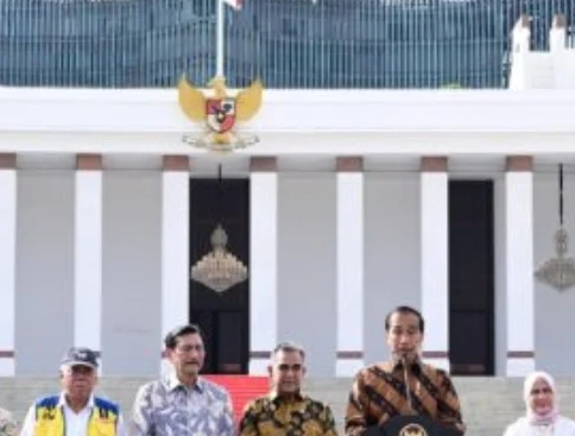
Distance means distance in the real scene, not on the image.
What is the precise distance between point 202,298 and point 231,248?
93 cm

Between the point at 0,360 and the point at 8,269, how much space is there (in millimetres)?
1291

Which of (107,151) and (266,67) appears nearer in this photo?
(107,151)

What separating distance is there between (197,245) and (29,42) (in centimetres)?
1108

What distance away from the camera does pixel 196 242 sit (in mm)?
37574

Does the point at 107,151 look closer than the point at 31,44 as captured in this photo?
Yes

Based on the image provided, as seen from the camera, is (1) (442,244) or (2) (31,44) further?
(2) (31,44)

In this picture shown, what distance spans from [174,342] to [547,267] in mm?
23549

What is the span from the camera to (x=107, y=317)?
37.8m

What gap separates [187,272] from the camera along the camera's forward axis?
35449 mm

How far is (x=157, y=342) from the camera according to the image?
37.6m

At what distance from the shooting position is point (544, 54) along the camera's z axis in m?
43.3

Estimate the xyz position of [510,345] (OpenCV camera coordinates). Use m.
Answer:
(3.12, 1.78, 35.08)

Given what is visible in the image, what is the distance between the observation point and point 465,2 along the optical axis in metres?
47.7

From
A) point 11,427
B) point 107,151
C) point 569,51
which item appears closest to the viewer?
point 11,427

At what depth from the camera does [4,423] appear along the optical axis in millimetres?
13271

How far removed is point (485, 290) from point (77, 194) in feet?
22.6

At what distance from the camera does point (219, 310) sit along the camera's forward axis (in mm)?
37969

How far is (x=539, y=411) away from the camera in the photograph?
13.8m

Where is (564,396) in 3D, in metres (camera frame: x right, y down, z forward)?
(3.50, 2.25, 31.61)

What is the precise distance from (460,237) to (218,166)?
4.15 m

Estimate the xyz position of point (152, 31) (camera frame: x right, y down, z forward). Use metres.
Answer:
(-2.50, -3.46, 46.23)

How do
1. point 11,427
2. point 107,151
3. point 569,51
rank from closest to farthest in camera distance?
1. point 11,427
2. point 107,151
3. point 569,51
